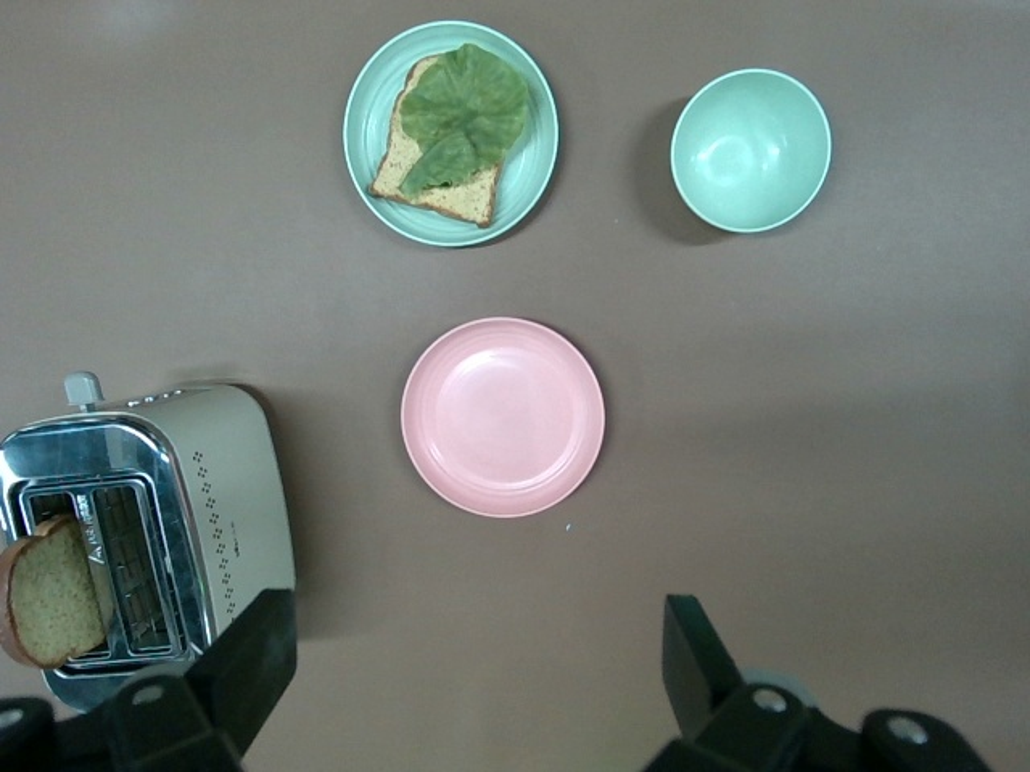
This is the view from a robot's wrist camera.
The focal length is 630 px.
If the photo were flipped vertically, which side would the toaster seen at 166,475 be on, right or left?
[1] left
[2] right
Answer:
[1]
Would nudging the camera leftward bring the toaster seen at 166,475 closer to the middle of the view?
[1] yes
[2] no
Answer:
[1]
